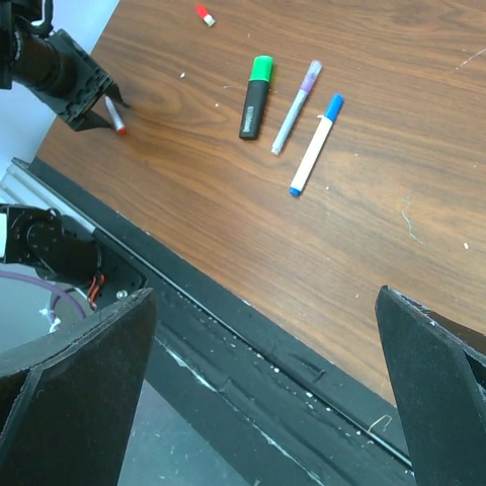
Q1. Which side of the white pen at pixel (335, 105), right or left from the camera's view, is farther from the black marker at pixel (261, 71) for a hand to reach in?
A1. Right.

Q2. If the black marker at pixel (261, 71) and the white pen at pixel (335, 105) traded places, would the white pen at pixel (335, 105) then be on the right or left of the black marker at pixel (261, 71) in the photo?
A2. Left.

